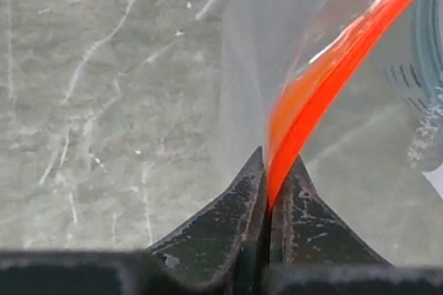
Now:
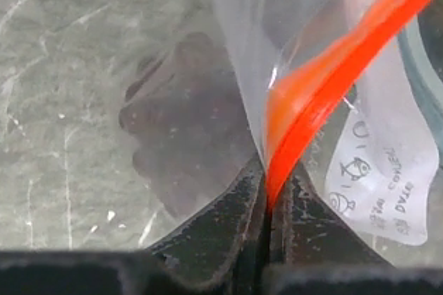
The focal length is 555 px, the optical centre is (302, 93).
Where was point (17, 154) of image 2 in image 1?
[100, 191]
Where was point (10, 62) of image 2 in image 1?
[89, 105]
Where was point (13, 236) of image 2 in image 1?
hidden
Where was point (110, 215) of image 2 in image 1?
hidden
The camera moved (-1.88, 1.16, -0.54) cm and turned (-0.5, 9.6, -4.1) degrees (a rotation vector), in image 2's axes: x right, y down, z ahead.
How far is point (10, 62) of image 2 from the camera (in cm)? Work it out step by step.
Match in image 1: (89, 105)
Lens distortion: small
Corrected for the turn = (89, 105) rotated by (0.5, -9.6, 4.1) degrees = (-26, 81)
Parallax in x = -26 − 10 = -36 px
Pixels from centre = -26 − 302 = -328 px
Depth = (focal length × move right − pixels from centre × move ahead) / parallax = (555 × (-1.88) − (-328) × (-0.54)) / (-36) = (-1043.4 − 177.12) / (-36) = -1220.52 / (-36) = 33.9 cm
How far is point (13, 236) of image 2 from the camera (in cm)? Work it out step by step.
Match in image 1: hidden, so can't triangulate
Depth ≈ 34.3 cm
